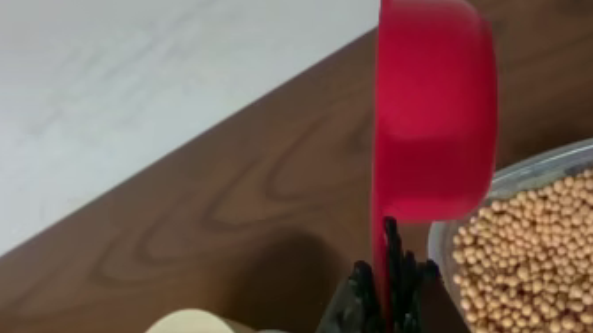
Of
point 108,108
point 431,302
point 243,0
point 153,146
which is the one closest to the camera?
point 431,302

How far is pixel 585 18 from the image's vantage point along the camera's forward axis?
40.7 cm

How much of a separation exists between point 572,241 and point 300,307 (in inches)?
10.24

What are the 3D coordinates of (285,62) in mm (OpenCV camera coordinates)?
(-9, -105, 581)

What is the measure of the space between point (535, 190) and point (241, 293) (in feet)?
1.05

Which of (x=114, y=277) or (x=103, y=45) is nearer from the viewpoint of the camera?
(x=103, y=45)

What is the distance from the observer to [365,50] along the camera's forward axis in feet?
1.80

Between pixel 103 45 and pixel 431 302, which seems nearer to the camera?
pixel 431 302

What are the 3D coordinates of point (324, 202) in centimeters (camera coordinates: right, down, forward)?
(2.8, 3.3, 53.5)

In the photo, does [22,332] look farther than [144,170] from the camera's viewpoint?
Yes

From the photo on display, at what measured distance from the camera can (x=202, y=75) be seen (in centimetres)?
58.3

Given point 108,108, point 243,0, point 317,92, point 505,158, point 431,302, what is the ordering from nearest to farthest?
point 431,302 → point 505,158 → point 243,0 → point 317,92 → point 108,108

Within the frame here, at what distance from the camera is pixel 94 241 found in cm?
77.1

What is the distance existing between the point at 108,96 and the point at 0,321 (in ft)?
1.47

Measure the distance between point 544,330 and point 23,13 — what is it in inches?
17.72

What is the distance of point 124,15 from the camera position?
496mm

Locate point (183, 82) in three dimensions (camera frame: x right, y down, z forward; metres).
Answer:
(-0.111, -0.085, 0.591)

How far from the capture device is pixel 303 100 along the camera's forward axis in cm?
58.6

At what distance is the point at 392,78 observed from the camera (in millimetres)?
94

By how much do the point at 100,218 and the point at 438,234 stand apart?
0.53 meters

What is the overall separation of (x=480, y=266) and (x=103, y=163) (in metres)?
0.50

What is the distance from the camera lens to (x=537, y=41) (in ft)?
1.41

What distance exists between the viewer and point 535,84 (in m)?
0.42
